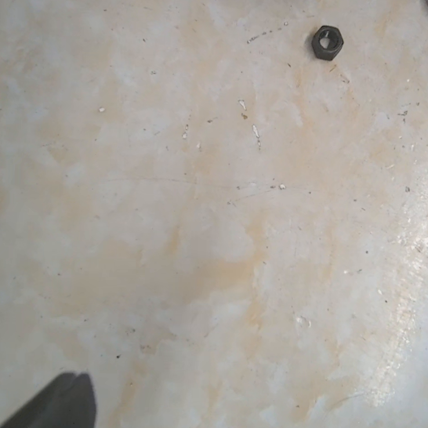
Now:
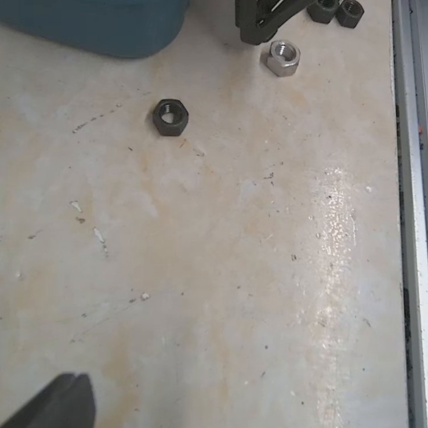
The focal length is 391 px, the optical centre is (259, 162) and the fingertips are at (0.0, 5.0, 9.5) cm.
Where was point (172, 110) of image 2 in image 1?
[329, 36]
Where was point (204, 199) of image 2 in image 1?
[341, 121]
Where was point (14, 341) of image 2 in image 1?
[192, 192]
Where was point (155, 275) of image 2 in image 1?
[292, 173]
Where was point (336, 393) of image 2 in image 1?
[416, 304]
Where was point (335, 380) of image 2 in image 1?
[417, 295]
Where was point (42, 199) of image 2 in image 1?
[219, 93]
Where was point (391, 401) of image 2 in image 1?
out of view
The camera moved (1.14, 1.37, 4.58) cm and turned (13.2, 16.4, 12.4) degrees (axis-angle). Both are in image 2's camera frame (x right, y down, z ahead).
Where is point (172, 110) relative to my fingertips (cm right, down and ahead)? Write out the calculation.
Match in image 1: (329, 36)
Lens distortion: small, but non-square pixels can throw off triangulation
Estimated depth: about 25.6 cm
Right of the camera: about -5.8 cm
Down from the camera: about -3.2 cm
Offset = (right, down, depth) - fingertips = (-5.8, -3.2, 25.6) - (0.0, 5.0, 9.5) = (-5.8, -8.2, 16.1) cm
Is that point where the fingertips would close? no
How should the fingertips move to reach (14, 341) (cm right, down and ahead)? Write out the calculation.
Match in image 1: (192, 192)
Lens distortion: small
Corrected for the turn = (192, 192) rotated by (-13.2, -16.4, -12.4) degrees = (81, 323)
Parallax in x = 81 - 14 = 67 px
Pixels from centre = 81 - 259 = -178 px
Depth = (focal length * move right - pixels from centre * move ahead) / parallax = (391 * 1.14 - (-178) * 4.58) / 67 = (445.74 - (-815.24)) / 67 = 1260.98 / 67 = 18.8 cm
Right of the camera: about -11.9 cm
Down from the camera: about 8.0 cm
Offset = (right, down, depth) - fingertips = (-11.9, 8.0, 18.8) - (0.0, 5.0, 9.5) = (-11.9, 3.0, 9.3) cm
Is that point where the fingertips would close? no
